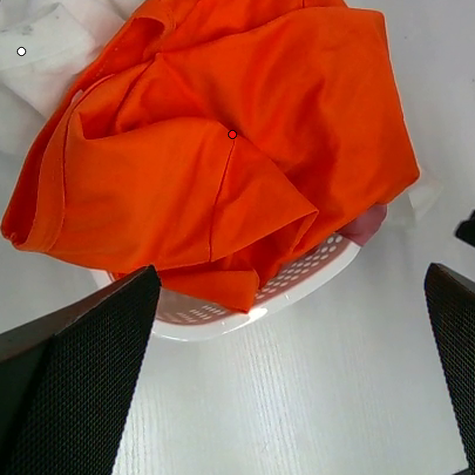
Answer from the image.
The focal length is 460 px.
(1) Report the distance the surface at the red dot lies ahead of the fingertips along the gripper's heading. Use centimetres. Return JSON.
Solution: {"result_cm": 18.6}
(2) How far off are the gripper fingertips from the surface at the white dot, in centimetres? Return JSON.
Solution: {"result_cm": 21.0}
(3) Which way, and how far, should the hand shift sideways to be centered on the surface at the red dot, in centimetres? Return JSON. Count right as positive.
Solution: {"right_cm": -4.4}
